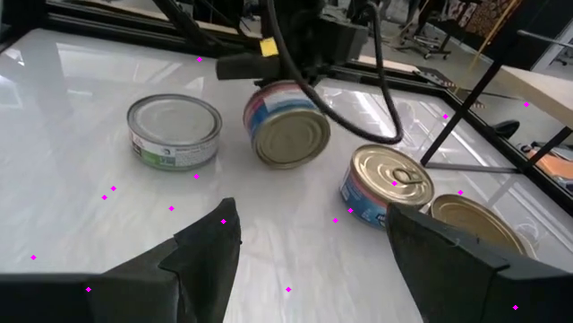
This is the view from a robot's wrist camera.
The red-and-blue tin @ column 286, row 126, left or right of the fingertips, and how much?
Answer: Left: 1.5 centimetres
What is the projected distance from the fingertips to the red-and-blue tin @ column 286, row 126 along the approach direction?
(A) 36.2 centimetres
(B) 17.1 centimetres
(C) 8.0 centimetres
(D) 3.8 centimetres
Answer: B
